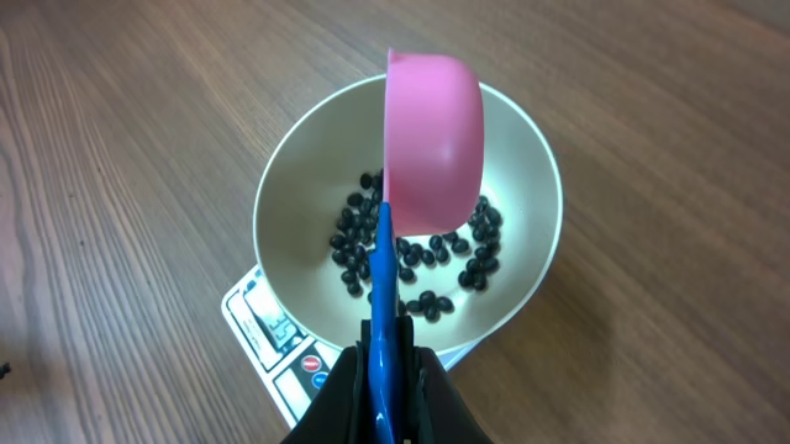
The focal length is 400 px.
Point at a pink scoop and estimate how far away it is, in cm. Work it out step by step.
Pixel: (432, 98)
Edges: (384, 143), (483, 143)
Span in pixels = 483 − 384 = 99 px
Physical span ≈ 3.4 cm
Distance = focal length × physical span / span in pixels = 400 × 3.4 / 99 = 13.7 cm
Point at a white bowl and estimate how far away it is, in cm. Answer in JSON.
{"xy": [330, 149], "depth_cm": 26.9}
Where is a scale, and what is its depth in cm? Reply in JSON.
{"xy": [291, 359], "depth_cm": 28.2}
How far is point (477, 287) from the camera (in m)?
0.252
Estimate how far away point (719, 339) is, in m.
0.248
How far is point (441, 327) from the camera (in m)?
0.245
